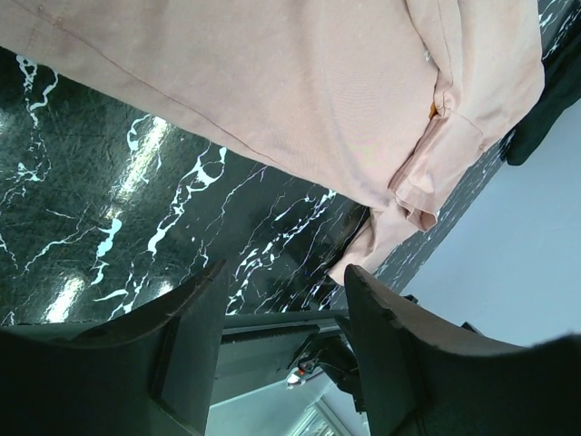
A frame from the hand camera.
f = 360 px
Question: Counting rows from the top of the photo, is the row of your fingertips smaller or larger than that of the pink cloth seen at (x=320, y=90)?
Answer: larger

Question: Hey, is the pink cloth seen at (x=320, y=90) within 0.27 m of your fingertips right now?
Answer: yes

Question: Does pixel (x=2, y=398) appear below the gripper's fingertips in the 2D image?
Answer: yes

